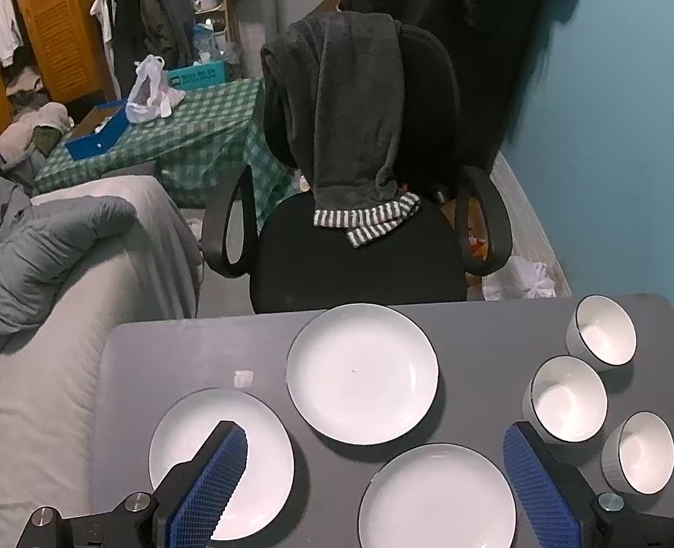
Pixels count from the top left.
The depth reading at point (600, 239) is 71.8cm.
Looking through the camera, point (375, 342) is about 45.7cm away.
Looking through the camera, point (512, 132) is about 107.9cm away.
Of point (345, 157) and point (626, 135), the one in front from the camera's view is point (626, 135).
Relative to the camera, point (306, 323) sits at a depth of 49.4cm.
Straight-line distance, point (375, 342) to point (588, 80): 80.7cm.
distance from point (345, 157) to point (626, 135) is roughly 65.1cm
